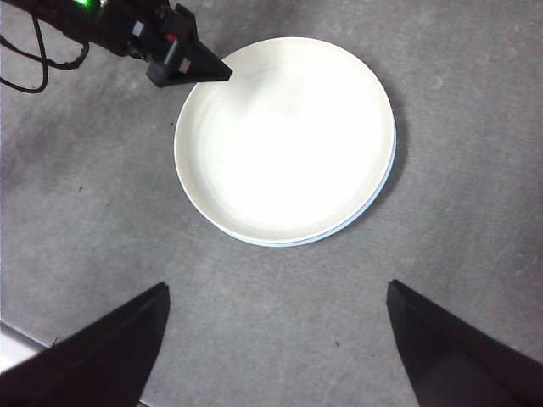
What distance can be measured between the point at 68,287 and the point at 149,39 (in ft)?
0.828

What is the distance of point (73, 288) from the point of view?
0.383m

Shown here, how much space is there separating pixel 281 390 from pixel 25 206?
344mm

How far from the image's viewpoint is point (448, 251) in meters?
0.315

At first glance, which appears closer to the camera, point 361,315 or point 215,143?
point 361,315

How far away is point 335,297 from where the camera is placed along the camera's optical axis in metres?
0.323

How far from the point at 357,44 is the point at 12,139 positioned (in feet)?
1.399

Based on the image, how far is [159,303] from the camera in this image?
0.369ft

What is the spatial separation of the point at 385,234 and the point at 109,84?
36.7 cm

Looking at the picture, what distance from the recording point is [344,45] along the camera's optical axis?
1.342 feet

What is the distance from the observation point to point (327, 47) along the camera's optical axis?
37.3cm

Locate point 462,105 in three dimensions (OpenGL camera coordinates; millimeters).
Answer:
(171, 90, -356)

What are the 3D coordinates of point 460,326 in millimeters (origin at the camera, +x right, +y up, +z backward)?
(43, -29, -90)

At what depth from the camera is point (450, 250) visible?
31.5cm

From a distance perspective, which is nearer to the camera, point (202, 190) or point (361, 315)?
point (361, 315)

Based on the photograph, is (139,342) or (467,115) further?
(467,115)

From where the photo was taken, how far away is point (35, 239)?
16.30 inches

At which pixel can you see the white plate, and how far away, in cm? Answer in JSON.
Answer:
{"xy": [284, 136], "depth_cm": 37.8}
